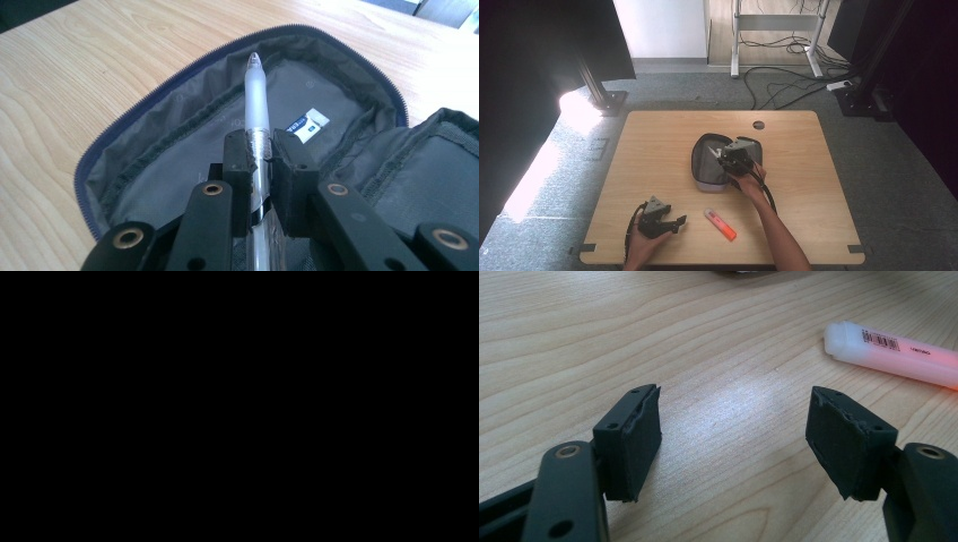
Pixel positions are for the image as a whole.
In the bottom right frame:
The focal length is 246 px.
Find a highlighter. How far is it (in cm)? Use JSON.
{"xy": [893, 356], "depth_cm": 14.0}
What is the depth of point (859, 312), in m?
0.179
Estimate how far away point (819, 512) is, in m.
0.103
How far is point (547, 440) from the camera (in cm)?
9.6
